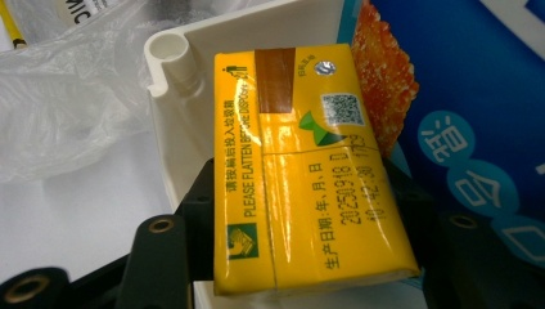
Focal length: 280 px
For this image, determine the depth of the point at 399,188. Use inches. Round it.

It's roughly 3 inches from the lens.

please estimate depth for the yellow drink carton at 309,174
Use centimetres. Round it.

7 centimetres.

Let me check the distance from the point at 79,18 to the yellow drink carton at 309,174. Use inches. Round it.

They're about 11 inches apart.

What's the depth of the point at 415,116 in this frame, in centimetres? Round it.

8 centimetres, roughly.

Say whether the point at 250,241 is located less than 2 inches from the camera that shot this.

no

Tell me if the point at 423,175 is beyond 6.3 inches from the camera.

no

